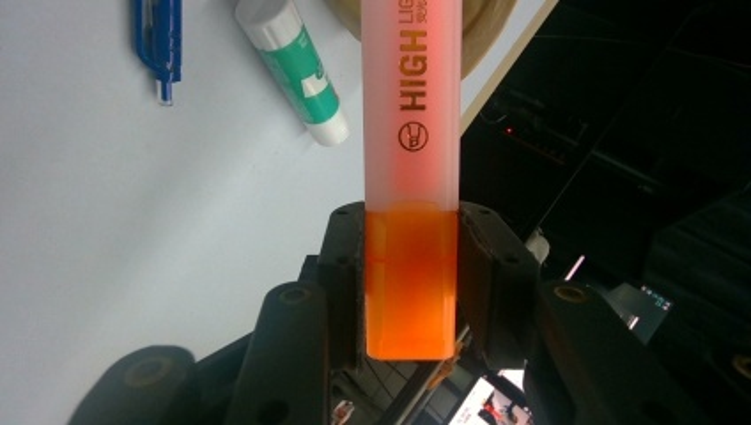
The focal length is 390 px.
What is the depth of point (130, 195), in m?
0.176
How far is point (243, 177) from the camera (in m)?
0.226
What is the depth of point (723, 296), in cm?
193.8
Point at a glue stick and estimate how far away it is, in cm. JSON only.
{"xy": [270, 20], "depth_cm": 15.6}
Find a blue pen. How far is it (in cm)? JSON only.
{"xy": [158, 46], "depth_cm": 14.2}
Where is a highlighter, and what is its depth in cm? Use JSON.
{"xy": [410, 27], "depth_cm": 7.8}
